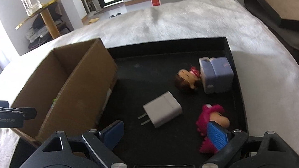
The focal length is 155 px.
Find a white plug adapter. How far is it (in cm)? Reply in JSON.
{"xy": [163, 109], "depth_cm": 21.0}
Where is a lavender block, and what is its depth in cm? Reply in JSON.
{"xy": [217, 75], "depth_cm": 20.5}
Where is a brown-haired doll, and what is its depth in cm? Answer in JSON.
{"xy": [186, 80], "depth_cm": 22.8}
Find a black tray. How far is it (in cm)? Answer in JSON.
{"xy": [160, 45], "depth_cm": 31.5}
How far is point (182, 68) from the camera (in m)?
0.285
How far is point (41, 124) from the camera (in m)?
0.233
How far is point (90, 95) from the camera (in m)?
0.204
